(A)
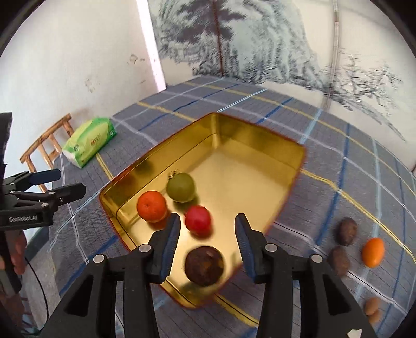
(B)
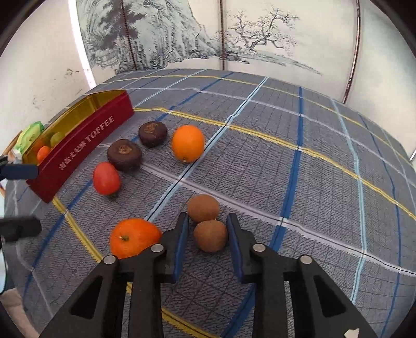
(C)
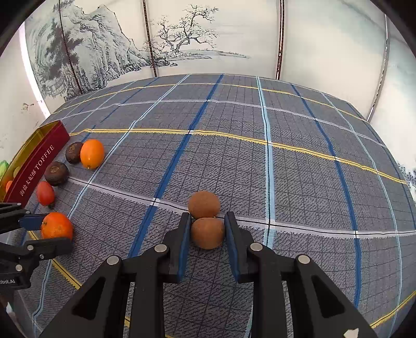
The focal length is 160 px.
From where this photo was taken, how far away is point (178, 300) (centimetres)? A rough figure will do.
9
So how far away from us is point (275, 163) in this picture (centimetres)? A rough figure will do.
17
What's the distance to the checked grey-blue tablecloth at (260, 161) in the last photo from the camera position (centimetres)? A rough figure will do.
17
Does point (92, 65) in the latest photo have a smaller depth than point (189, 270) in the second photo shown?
no
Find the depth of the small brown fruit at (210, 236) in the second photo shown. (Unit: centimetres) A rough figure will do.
10
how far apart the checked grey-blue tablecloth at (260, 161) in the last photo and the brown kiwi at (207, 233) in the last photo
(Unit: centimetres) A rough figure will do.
10
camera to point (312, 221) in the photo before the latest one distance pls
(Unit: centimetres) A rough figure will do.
12
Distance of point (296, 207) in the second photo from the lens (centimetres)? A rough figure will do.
13
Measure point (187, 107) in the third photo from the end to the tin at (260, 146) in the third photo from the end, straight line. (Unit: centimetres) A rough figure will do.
25
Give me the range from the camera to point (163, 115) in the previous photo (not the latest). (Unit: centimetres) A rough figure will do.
25
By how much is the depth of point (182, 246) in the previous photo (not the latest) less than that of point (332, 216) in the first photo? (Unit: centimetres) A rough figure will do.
8
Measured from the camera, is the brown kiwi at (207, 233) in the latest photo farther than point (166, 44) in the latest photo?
no
